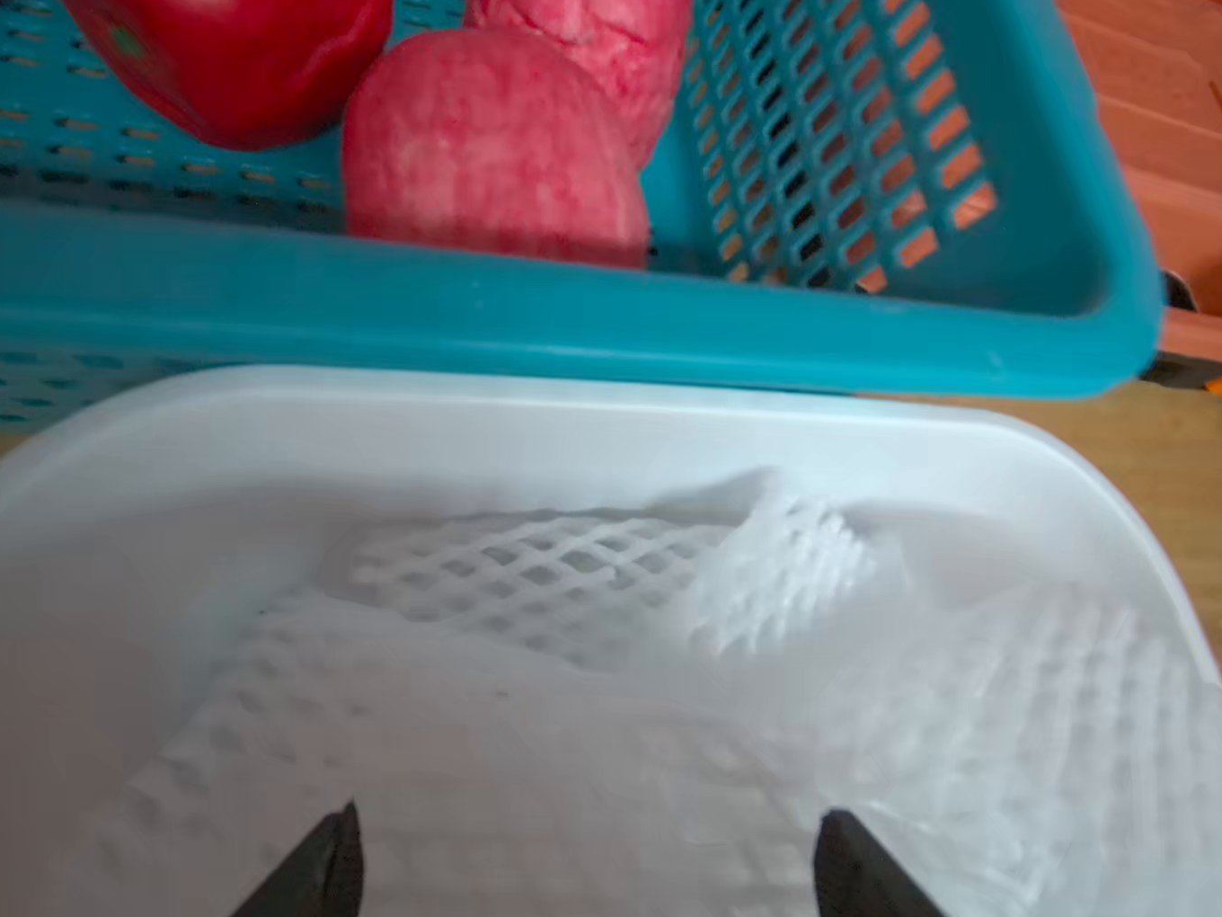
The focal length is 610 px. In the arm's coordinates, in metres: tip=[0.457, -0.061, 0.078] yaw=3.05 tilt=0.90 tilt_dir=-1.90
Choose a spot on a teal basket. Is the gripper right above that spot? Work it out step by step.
Teal basket: pixel (375, 304)
Where the gripper would land: (594, 841)
Gap right in the image ≈ -0.038 m
Gap up in the image ≈ 0.053 m
Image right, in the arm's axes = (cos(yaw), sin(yaw)) = (cos(3.05), sin(3.05)) = (-0.996, 0.091)
Image up, in the arm's axes = (-sin(yaw), cos(yaw)) = (-0.091, -0.996)
Move = gap right × image right + gap up × image up = -0.038 × (-0.996, 0.091) + 0.053 × (-0.091, -0.996) = (0.033, -0.056) m
New position = tip + move = (0.457, -0.061) + (0.033, -0.056) = (0.490, -0.117) m
Distance to move = √(0.033² + (-0.056)²) = 0.065 m
Lined up (within 0.02 m)? 0.065 ≥ 0.02, so no
